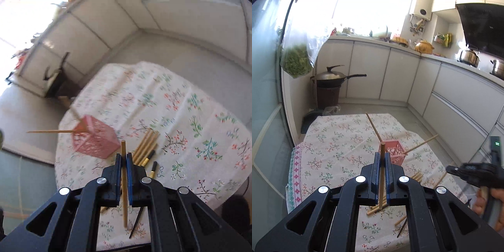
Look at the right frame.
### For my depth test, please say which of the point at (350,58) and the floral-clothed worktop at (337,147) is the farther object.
Looks like the point at (350,58).

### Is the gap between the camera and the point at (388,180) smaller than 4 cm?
no

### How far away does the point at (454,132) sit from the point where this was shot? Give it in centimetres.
Depth: 84.8 cm.

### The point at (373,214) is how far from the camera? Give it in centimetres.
27.1 cm.

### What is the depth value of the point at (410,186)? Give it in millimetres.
It's 68 mm away.

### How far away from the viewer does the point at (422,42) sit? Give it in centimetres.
It's 110.0 cm away.

